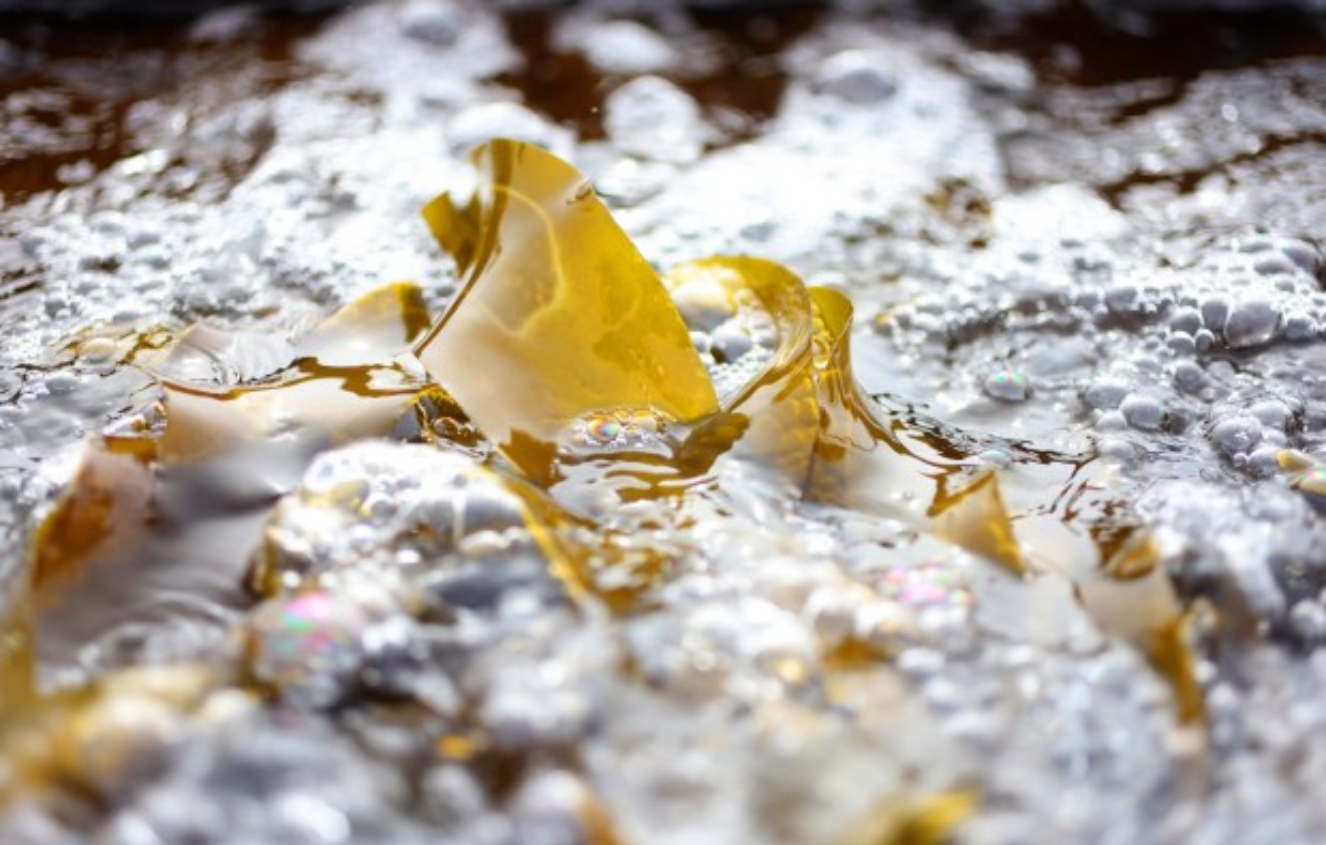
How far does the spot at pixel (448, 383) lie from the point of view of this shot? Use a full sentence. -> The depth at the spot at pixel (448, 383) is 42.8 cm.
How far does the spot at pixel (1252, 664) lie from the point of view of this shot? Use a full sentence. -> The depth at the spot at pixel (1252, 664) is 38.2 cm.
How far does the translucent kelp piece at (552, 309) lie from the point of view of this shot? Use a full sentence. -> The depth at the translucent kelp piece at (552, 309) is 43.9 cm.
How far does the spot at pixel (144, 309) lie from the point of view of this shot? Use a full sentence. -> The depth at the spot at pixel (144, 309) is 48.8 cm.
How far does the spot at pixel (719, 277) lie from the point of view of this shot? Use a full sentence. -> The depth at the spot at pixel (719, 277) is 48.8 cm.
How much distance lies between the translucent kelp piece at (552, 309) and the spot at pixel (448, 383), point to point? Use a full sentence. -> The distance of the translucent kelp piece at (552, 309) from the spot at pixel (448, 383) is about 3.0 cm.
